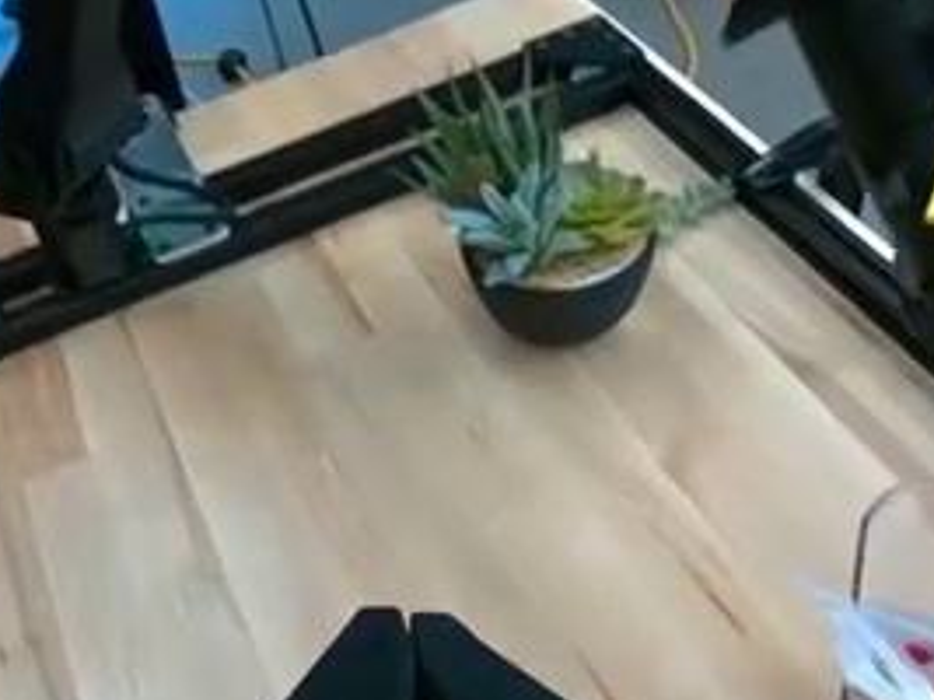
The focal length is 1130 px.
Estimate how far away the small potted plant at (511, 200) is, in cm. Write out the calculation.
Physical span ~ 13.9 cm
Opposite edges: (420, 151), (648, 274)
Span in the image = sqrt((648 - 420)**2 + (274 - 151)**2) = 259 px
Depth = focal length * physical span / span in the image = 1130 * 13.9 / 259 = 60.6 cm
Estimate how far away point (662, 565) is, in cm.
52.9
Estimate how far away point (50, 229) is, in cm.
68.3
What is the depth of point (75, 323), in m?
0.728
